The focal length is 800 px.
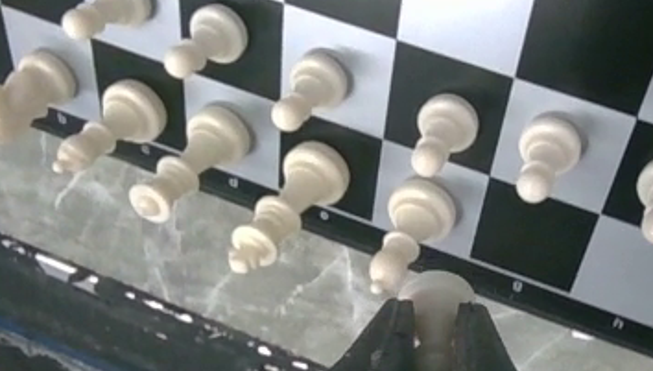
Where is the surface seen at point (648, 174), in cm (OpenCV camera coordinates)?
(7.9, -0.3, 18.7)

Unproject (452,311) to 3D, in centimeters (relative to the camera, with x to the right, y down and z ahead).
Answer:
(2.1, 2.1, 13.0)

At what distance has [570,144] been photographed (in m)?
0.193

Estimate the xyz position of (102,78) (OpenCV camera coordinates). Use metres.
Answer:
(-0.067, -0.033, 0.262)

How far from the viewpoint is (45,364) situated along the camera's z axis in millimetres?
417

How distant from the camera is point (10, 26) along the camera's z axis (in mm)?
268

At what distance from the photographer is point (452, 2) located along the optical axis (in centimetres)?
19.2

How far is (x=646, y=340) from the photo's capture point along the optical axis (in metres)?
0.223

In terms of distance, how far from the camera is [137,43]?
24.6 cm

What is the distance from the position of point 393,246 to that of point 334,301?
3.67 inches

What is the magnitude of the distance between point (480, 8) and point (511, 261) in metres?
0.078

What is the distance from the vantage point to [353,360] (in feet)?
0.354

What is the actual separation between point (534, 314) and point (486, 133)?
0.066m

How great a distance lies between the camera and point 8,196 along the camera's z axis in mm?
356

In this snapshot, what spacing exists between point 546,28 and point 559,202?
1.97 inches

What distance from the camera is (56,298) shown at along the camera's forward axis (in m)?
0.386

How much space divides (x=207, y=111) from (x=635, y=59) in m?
0.125

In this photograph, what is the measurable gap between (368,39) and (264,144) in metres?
0.054
